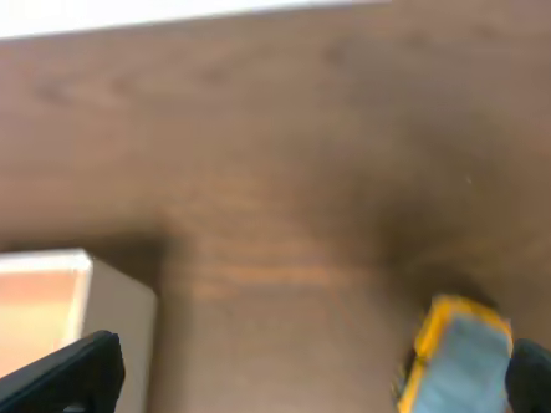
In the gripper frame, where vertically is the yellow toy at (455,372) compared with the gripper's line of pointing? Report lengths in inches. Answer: A correction of 4.3 in down.
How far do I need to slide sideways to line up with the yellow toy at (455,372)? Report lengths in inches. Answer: It comes to 3.4 in right.
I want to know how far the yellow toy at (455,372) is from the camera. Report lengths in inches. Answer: That's 9.5 in.
